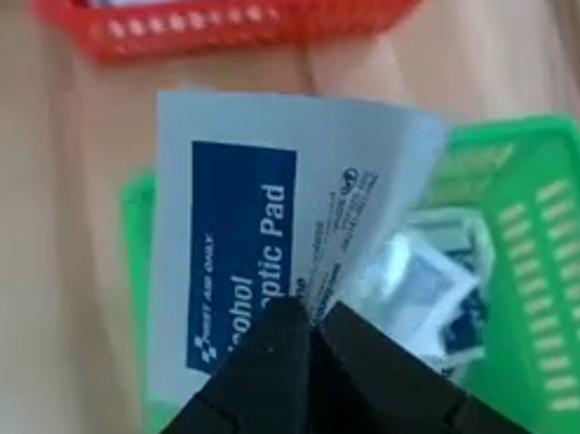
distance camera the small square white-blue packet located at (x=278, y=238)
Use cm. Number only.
11.2
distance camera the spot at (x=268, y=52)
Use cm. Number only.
31.2
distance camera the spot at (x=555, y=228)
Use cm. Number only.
26.6
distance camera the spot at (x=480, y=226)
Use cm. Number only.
29.3
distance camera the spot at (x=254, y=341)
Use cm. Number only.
9.0
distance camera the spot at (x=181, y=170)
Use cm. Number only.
11.6
